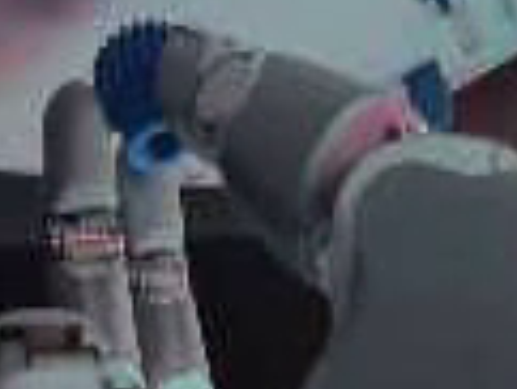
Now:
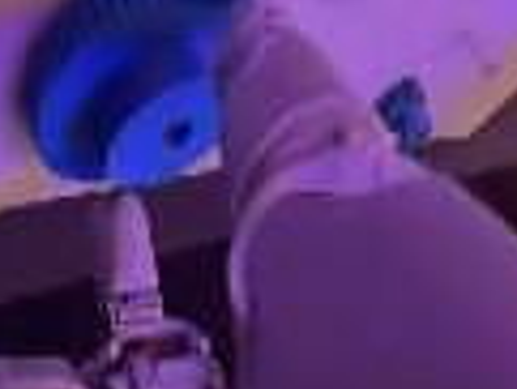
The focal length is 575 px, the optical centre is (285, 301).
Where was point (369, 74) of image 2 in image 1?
hidden
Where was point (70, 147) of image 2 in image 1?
out of view
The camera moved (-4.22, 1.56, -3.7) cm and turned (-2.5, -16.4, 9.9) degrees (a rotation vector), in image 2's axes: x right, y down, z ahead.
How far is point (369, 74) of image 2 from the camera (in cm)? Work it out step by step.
Same point in image 1: hidden, so can't triangulate
Estimated depth ≈ 22.0 cm
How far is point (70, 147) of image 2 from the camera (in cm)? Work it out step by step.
Same point in image 1: out of view, so can't triangulate
Estimated depth ≈ 12.6 cm
